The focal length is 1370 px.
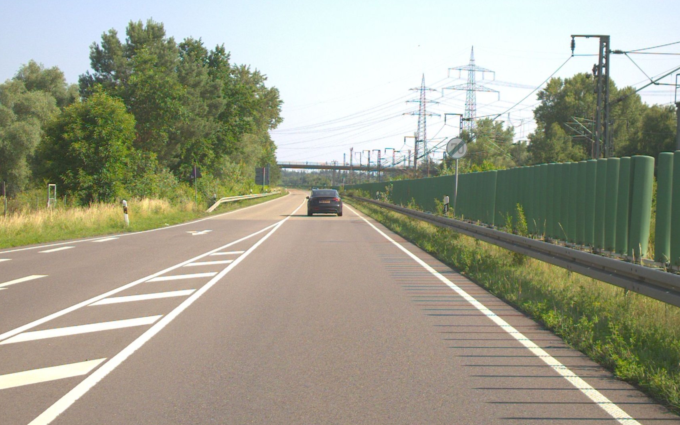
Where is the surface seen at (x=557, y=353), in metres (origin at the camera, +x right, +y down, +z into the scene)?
(1.97, 1.28, 12.49)

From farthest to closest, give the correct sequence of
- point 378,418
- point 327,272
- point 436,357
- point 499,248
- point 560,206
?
point 499,248 > point 327,272 > point 560,206 > point 436,357 > point 378,418

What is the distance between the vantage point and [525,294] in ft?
59.6

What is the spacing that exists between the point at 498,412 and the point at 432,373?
1816 millimetres

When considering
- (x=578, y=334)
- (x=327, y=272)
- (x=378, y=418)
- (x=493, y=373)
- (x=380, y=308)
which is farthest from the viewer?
(x=327, y=272)

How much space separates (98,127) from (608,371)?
49387 millimetres

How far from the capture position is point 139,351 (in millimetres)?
12487

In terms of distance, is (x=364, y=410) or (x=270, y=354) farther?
(x=270, y=354)

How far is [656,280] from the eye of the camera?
1446 cm

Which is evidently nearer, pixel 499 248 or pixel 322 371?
pixel 322 371

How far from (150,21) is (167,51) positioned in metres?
2.48

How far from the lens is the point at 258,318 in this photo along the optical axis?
1547 centimetres

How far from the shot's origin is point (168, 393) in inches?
393

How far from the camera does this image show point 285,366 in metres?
11.4

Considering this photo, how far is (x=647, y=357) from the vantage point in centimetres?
1139

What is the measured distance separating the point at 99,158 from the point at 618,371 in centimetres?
4864

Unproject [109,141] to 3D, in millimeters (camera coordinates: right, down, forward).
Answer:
(-9942, -3043, 59346)

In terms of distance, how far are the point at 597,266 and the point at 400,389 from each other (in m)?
7.65

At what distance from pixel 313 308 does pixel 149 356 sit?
16.1ft

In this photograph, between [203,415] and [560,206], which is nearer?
[203,415]

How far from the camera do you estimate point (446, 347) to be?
12.9m

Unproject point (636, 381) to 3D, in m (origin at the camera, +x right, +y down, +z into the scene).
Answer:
(2.31, 1.31, 10.68)

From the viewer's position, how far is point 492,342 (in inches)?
527
